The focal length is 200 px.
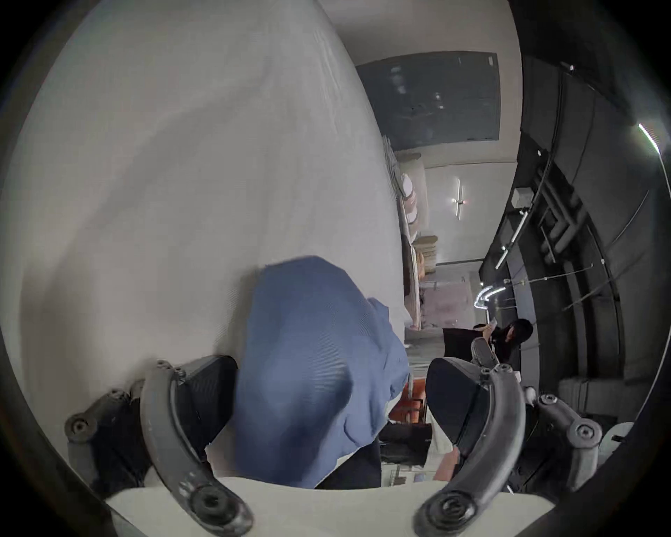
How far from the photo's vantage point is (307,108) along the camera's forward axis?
0.21m

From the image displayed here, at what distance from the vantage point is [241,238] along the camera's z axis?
12.2 centimetres

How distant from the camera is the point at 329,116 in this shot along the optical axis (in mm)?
287

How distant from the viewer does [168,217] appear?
0.07m

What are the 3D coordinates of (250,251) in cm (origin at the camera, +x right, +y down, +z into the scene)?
(-5.9, -1.1, 12.9)

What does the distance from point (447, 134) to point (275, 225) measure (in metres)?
3.32

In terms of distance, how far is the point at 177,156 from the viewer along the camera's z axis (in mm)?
74

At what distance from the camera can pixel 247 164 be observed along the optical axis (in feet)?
0.41

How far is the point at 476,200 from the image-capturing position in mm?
3188

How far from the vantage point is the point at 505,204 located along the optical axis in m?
3.07

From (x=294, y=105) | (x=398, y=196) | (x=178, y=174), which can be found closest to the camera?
(x=178, y=174)

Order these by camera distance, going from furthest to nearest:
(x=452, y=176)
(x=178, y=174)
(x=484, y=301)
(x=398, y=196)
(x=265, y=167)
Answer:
(x=484, y=301), (x=452, y=176), (x=398, y=196), (x=265, y=167), (x=178, y=174)

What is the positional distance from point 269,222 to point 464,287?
7533 mm

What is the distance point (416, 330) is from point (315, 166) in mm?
1815

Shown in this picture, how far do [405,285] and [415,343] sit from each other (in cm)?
58.9

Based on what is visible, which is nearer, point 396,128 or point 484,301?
point 396,128

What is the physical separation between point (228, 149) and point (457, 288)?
24.940 feet

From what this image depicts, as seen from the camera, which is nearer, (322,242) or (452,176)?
(322,242)

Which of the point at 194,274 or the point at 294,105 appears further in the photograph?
the point at 294,105

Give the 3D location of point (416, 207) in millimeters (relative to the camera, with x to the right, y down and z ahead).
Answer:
(1358, -1031, 3103)

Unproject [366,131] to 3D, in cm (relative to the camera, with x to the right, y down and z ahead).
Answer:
(11.1, -49.9, 60.8)

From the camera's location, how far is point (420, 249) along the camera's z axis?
4758mm

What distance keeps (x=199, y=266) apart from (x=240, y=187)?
6.3cm
